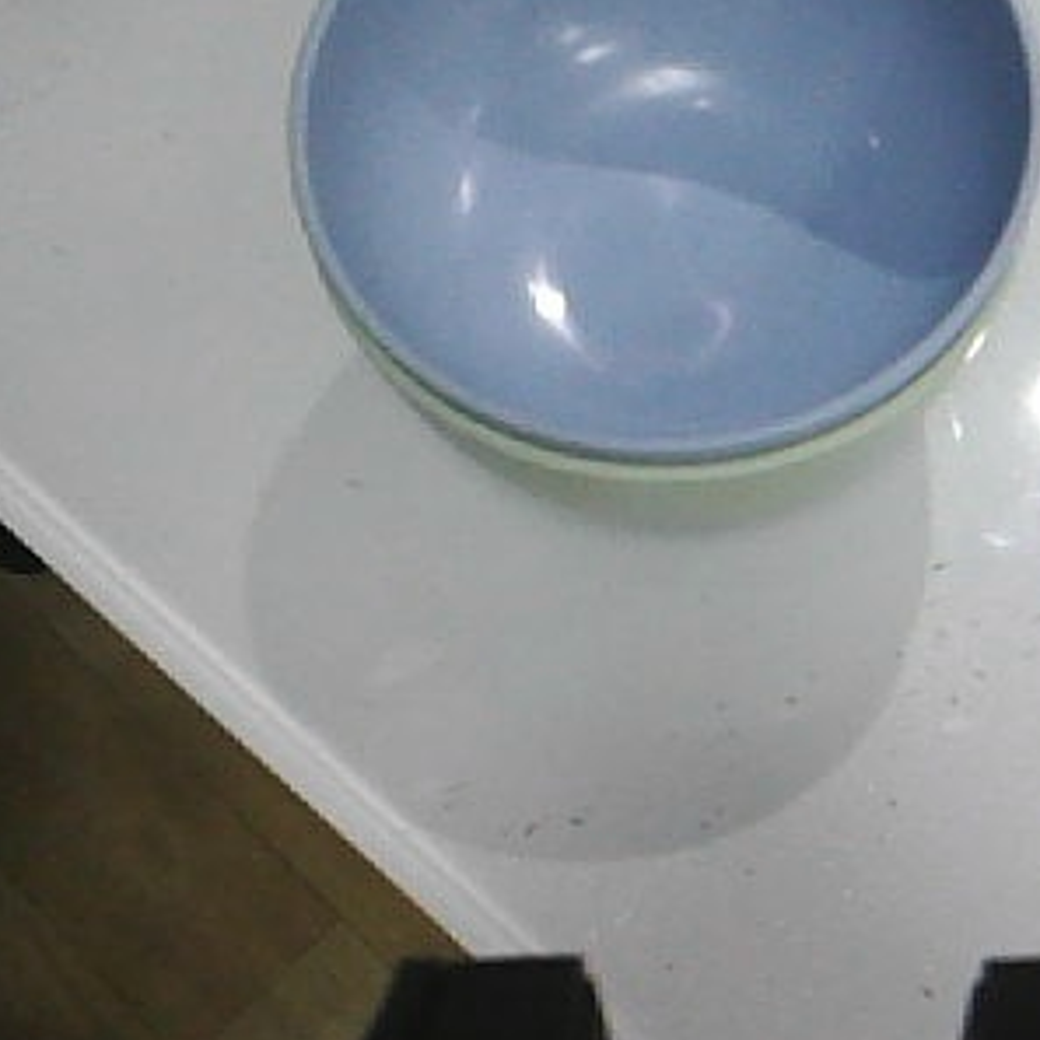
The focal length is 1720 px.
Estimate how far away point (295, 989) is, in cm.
111.8
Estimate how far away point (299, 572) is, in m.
0.353
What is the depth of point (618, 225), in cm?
36.6
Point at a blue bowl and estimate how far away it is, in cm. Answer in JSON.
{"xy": [667, 103], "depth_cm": 36.8}
